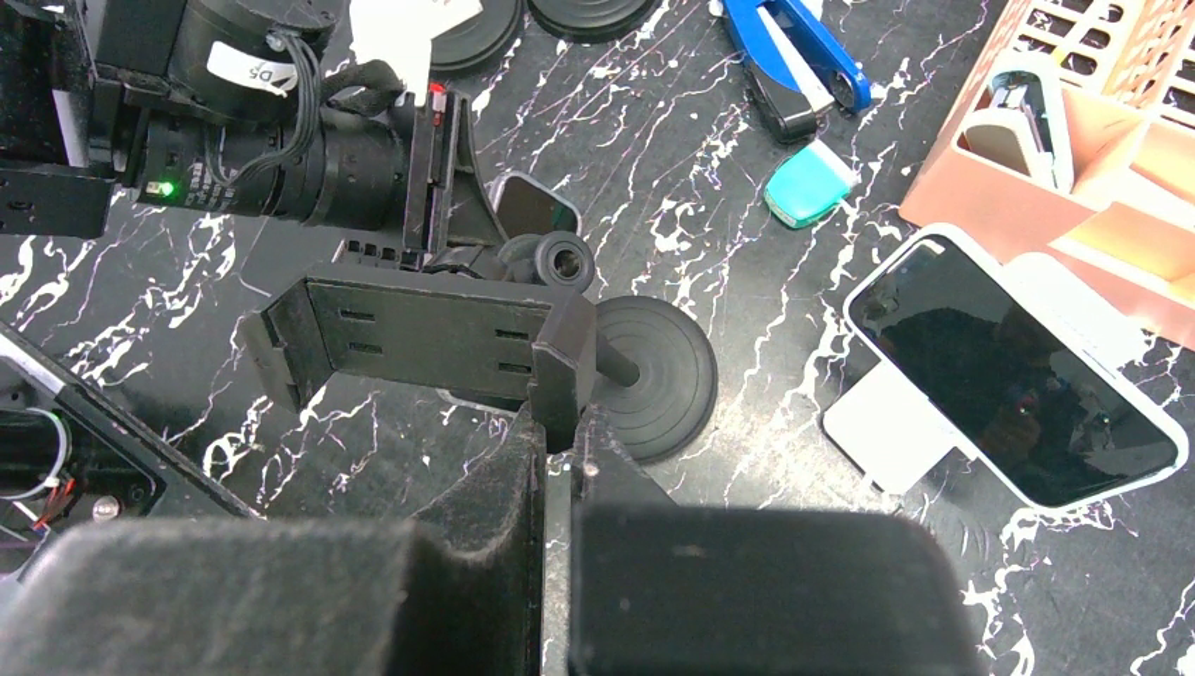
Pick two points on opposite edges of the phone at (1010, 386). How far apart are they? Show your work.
Actual size ≈ 7.5 cm
Edge pixels: (965, 437), (1064, 326)
Size in the image = √((1064 − 965)² + (437 − 326)²) = 149 px
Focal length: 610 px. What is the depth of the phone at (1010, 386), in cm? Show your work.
Distance = focal length × actual size ÷ size in the image = 610 × 7.5 ÷ 149 = 30.7 cm
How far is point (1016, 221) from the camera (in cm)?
35.9
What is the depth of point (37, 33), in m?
0.22
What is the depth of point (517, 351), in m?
0.13
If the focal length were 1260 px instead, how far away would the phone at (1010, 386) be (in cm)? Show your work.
Distance = focal length × actual size ÷ size in the image = 1260 × 7.5 ÷ 149 = 63.4 cm
